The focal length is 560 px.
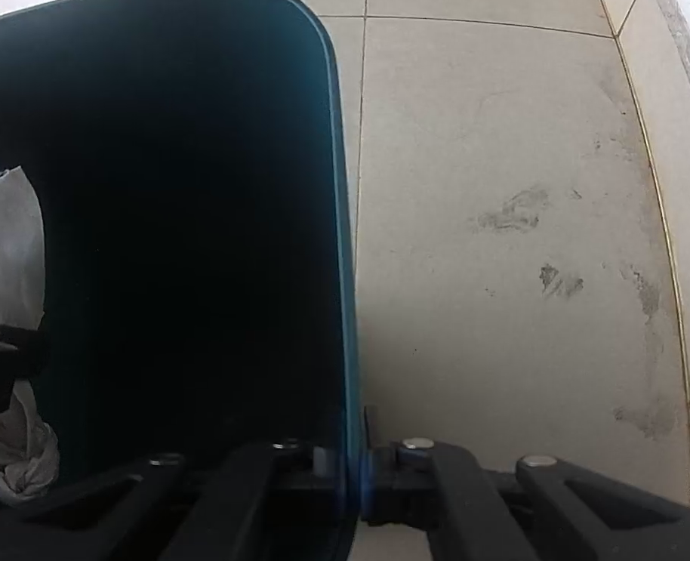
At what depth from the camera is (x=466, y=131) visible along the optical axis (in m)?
0.475

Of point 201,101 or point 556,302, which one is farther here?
point 556,302

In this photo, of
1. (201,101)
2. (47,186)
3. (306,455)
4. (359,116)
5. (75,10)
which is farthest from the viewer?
(359,116)

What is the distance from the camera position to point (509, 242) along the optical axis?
43.3 centimetres

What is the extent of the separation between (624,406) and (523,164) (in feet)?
0.718

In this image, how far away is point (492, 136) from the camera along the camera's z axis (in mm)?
472

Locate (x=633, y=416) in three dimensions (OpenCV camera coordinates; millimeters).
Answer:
(219, 103, 378)

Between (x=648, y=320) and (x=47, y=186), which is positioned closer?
(x=47, y=186)

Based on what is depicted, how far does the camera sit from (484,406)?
15.25 inches

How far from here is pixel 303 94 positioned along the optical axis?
16.8 cm

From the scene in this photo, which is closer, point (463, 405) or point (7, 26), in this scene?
point (7, 26)

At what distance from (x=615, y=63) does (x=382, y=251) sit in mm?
332

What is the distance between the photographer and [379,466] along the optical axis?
0.315 ft

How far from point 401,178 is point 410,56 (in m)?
0.144

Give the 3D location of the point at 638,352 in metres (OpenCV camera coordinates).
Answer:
(0.229, 0.056, 0.396)

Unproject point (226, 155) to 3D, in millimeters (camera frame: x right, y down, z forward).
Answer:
(-49, -52, 225)

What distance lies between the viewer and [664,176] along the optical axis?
43.4cm

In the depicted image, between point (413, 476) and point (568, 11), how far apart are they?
0.600 m

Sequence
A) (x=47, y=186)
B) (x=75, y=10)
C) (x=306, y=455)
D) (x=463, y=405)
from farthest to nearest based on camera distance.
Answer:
1. (x=463, y=405)
2. (x=47, y=186)
3. (x=75, y=10)
4. (x=306, y=455)

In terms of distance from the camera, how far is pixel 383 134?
1.558ft

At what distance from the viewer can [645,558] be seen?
56 millimetres

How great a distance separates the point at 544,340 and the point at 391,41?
321 millimetres

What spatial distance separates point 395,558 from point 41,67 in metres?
0.358
